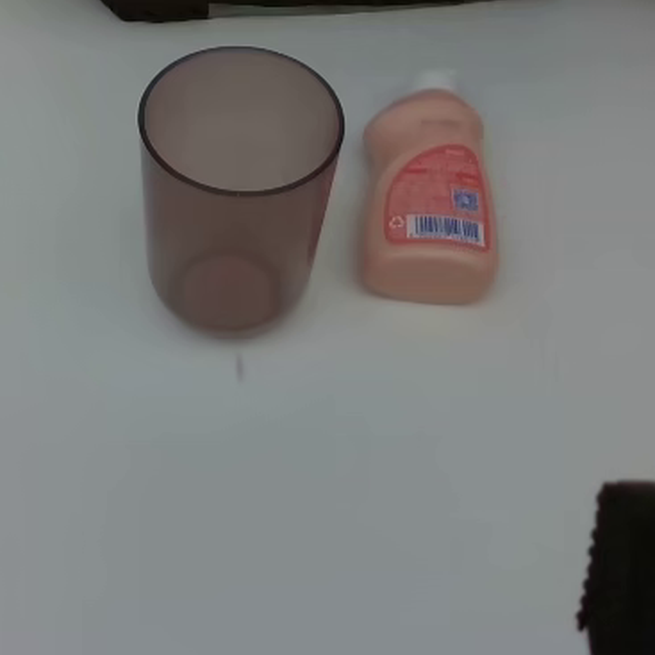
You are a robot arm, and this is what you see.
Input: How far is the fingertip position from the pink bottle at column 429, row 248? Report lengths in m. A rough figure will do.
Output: 0.30
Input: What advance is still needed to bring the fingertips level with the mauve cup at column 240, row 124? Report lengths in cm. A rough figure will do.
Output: 26
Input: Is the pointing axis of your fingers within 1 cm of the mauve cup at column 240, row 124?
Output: No
